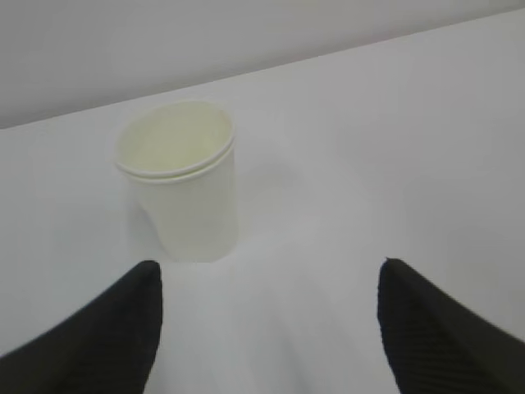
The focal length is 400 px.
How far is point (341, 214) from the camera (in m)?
0.29
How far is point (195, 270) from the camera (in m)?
0.27
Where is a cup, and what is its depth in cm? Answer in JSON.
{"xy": [175, 159], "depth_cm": 27.3}
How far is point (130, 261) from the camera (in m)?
0.28
